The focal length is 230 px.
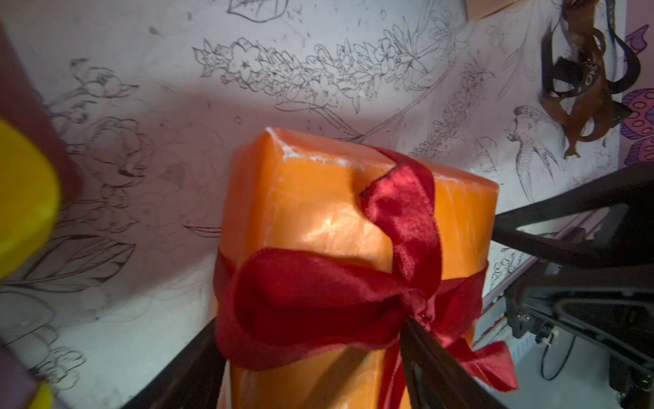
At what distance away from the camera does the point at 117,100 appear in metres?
0.110

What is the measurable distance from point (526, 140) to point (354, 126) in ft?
0.802

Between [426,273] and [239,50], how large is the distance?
0.150 meters

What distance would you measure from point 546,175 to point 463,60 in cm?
20.9

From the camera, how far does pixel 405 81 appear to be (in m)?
0.192

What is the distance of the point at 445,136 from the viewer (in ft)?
0.728

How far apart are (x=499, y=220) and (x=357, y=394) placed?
12.8 centimetres

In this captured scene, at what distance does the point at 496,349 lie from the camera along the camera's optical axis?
0.411ft

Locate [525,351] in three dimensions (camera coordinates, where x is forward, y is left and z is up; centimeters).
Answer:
(34.6, -28.2, -19.6)

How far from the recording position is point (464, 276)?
124 mm

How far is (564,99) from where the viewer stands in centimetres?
30.4

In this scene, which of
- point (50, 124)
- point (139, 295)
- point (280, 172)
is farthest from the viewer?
point (139, 295)

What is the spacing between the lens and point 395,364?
0.330 ft

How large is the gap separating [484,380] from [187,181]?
0.187 metres

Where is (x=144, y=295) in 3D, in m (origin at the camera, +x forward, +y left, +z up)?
(0.126, 0.104, -0.048)

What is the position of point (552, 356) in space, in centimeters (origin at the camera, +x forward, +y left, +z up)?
(39.0, -35.8, -22.6)

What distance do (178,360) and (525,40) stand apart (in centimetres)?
38.8

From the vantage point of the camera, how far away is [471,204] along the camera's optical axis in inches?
4.81

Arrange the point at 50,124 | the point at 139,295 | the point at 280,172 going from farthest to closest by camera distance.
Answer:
the point at 139,295 > the point at 50,124 > the point at 280,172

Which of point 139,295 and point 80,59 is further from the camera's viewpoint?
point 139,295

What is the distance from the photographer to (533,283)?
11.4 cm

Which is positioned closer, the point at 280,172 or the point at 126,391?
the point at 280,172

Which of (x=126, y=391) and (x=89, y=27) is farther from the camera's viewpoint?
(x=126, y=391)
